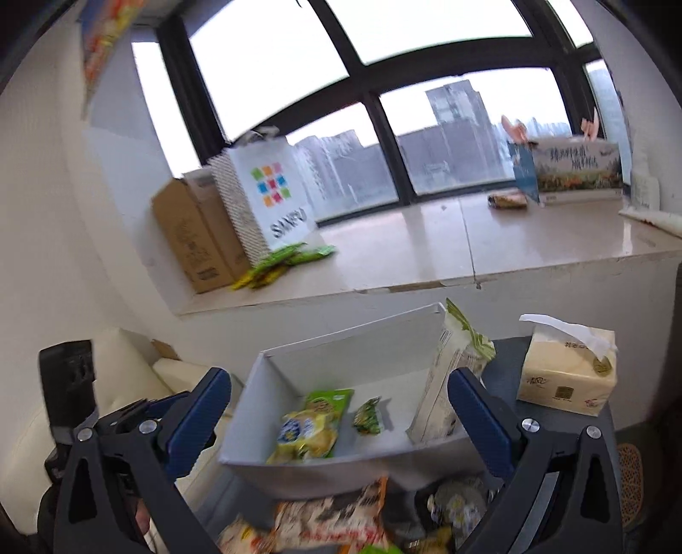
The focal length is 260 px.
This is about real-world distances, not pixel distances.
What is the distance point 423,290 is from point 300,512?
35.4 cm

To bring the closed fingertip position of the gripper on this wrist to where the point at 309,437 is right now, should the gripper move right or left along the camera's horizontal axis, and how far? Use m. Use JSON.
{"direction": "left", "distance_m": 0.035}

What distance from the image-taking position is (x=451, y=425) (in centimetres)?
22.5

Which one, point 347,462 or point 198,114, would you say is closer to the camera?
point 347,462

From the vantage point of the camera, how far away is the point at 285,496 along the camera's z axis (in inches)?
10.63

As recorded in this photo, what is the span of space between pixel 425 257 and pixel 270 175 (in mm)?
618

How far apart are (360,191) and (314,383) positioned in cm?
75.2

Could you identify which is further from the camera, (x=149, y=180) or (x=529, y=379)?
(x=149, y=180)

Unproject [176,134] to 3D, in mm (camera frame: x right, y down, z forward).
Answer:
(-720, -724, 854)

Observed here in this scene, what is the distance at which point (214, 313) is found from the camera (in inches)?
26.54

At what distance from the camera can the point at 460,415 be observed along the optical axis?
91 millimetres

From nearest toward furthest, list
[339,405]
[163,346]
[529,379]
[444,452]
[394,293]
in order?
1. [444,452]
2. [529,379]
3. [339,405]
4. [394,293]
5. [163,346]

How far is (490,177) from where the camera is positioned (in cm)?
71.3

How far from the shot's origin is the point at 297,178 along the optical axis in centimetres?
93.1

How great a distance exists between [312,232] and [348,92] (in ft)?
1.824

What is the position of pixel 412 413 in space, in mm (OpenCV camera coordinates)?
(110, 170, 340)

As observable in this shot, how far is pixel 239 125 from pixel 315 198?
1.662ft

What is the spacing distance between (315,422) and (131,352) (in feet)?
3.807

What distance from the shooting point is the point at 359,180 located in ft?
2.991

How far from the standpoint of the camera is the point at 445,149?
28.67 inches

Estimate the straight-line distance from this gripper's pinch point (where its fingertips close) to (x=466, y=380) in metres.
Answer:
0.064

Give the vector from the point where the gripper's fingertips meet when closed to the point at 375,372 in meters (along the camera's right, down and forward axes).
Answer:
(0.063, 0.089, 0.280)

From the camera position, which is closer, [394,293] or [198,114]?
[394,293]

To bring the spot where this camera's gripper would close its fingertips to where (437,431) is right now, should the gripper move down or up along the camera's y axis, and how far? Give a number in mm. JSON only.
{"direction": "down", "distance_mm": 106}

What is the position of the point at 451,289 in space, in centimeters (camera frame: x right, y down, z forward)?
(17.8, -0.9, 37.7)

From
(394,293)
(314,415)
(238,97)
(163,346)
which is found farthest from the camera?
(163,346)

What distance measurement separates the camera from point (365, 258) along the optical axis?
56.3 centimetres
